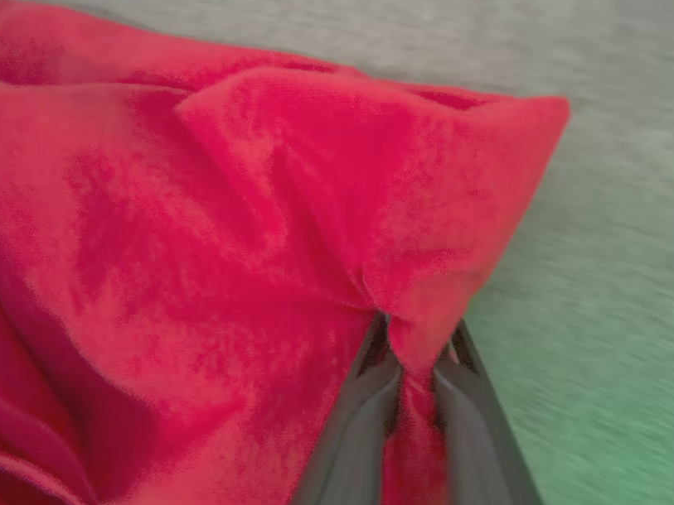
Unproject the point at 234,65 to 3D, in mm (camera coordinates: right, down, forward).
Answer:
(-28, -51, 117)

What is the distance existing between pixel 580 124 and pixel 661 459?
3.28 inches

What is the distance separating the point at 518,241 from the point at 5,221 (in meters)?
0.14

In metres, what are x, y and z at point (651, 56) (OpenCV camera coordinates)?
(0.073, -0.046, 0.082)

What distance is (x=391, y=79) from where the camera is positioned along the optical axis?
10.5 centimetres

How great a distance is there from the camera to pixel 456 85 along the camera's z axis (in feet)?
0.32

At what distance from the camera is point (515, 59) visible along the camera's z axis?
0.306ft

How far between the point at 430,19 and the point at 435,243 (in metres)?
0.06

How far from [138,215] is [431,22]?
0.09 m

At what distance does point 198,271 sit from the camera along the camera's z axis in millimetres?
116

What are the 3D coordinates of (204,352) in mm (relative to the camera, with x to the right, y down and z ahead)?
(-34, 26, 115)

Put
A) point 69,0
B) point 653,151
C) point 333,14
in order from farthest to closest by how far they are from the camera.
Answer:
point 69,0, point 333,14, point 653,151

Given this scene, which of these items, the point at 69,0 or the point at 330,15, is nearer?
the point at 330,15

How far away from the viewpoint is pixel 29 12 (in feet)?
0.46

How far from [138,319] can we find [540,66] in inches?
4.79

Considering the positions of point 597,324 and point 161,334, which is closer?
point 597,324

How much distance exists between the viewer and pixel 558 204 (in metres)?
0.09

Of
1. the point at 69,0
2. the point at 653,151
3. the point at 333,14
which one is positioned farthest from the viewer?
the point at 69,0

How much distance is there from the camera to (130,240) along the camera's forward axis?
0.12 meters

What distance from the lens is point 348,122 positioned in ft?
0.32

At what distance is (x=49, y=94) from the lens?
12.5 centimetres

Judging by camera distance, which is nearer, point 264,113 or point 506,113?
point 506,113

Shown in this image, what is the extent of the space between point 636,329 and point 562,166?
0.04 meters
